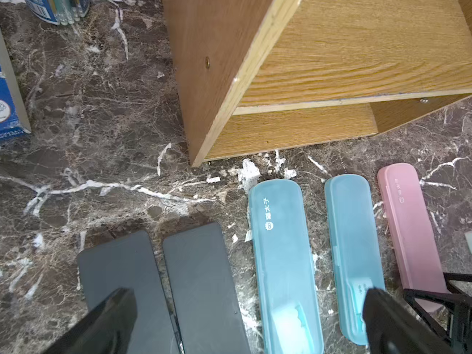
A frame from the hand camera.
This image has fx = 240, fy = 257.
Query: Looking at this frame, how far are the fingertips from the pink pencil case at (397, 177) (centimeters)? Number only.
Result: 40.3
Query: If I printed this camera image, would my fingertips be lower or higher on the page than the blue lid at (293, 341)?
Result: higher
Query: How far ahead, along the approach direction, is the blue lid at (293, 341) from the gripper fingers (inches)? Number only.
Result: 4.3
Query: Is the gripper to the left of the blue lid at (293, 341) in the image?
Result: yes
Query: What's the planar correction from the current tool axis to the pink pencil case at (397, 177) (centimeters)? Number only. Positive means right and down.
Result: (25.2, 11.6)
